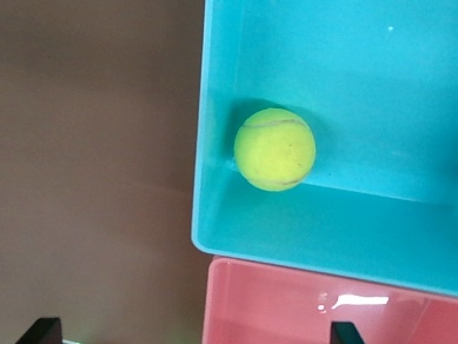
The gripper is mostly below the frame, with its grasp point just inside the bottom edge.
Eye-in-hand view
Question: Is the ball less than 10 cm from where the fingers end? True or false?
Answer: false

Question: How far forward along the tool axis does the blue bin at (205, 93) sit relative to the gripper's fingertips (centimeters)? Digits only.
Answer: 13

Question: So if I just push forward from here, do I pass within 4 cm of the blue bin? True or false?
Answer: false

